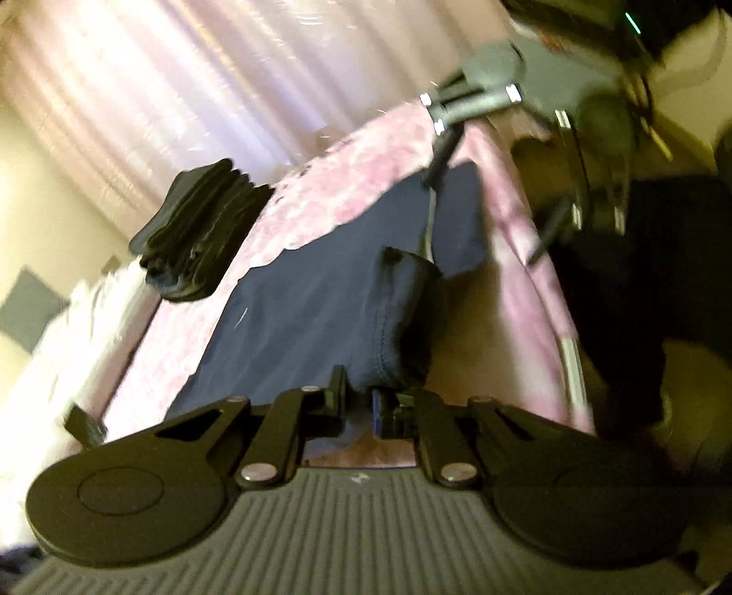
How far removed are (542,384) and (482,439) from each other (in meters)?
0.119

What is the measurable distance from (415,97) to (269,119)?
58.8 cm

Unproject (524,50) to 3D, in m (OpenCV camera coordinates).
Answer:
(0.113, -0.165, 0.166)

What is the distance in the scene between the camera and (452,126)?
0.217m

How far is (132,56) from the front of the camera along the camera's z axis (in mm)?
1024

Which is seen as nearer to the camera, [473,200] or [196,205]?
[473,200]

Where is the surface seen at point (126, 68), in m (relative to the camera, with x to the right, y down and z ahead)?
(-1.116, -1.081, 1.065)

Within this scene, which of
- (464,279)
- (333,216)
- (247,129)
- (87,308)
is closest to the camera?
(464,279)

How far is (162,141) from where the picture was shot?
1.373m

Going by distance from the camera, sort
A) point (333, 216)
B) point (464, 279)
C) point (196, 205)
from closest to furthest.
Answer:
point (464, 279) < point (333, 216) < point (196, 205)

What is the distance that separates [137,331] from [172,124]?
42.41 inches

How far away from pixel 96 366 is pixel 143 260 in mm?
327

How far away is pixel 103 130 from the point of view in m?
1.317

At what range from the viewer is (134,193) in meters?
1.574

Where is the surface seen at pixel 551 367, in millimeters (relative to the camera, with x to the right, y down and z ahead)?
(113, 44, 174)

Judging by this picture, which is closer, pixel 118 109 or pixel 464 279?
pixel 464 279

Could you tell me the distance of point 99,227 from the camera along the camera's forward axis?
5.730ft

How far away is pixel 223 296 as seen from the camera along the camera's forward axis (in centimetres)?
61.9

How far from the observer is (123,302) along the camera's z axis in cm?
83.4

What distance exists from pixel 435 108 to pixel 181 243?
0.623 m

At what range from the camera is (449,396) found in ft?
0.649

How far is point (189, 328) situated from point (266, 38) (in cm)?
114.2

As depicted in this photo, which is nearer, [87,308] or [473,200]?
[473,200]
